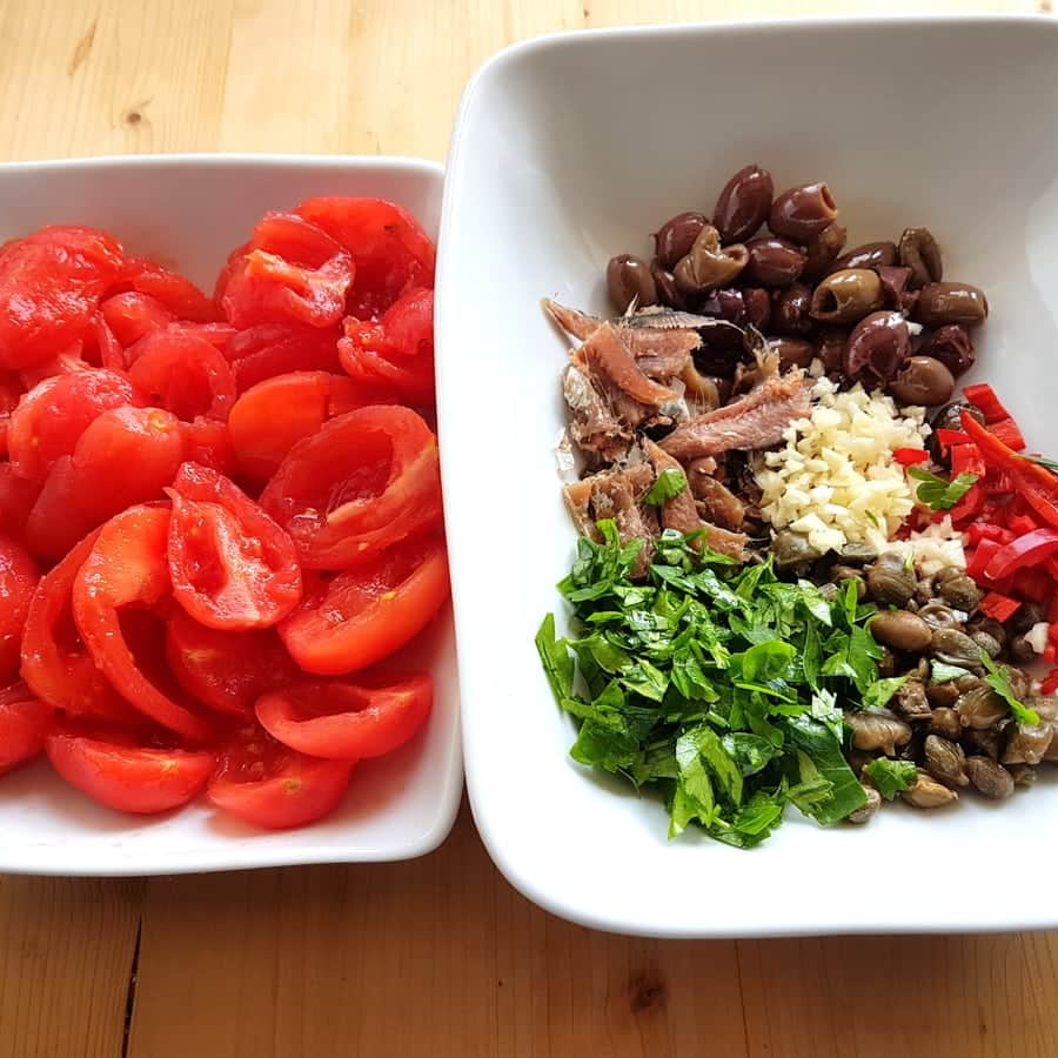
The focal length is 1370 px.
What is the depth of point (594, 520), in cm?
40.4
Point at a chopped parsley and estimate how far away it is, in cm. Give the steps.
Pixel: (715, 683)
Edges: (560, 587), (864, 792)
Size in the image = √((864 - 560)² + (792 - 587)²) = 367 px
Actual size ≈ 9.8 cm
Depth = focal length × actual size / size in the image = 1370 × 9.8 / 367 = 36.6 cm
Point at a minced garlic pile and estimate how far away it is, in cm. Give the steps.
Pixel: (842, 468)
Edges: (790, 529), (894, 403)
Size in the image = √((894 - 790)² + (529 - 403)²) = 163 px
Actual size ≈ 4.9 cm
Depth = focal length × actual size / size in the image = 1370 × 4.9 / 163 = 41.2 cm
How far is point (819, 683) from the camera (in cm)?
37.5
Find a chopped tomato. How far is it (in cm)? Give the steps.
Pixel: (122, 588)
Edges: (113, 517), (151, 718)
Size in the image = √((151 - 113)² + (718 - 517)²) = 205 px
Actual size ≈ 5.4 cm
Depth = focal length × actual size / size in the image = 1370 × 5.4 / 205 = 36.1 cm
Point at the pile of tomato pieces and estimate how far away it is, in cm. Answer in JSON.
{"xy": [172, 520], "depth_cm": 37.2}
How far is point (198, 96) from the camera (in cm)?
52.8
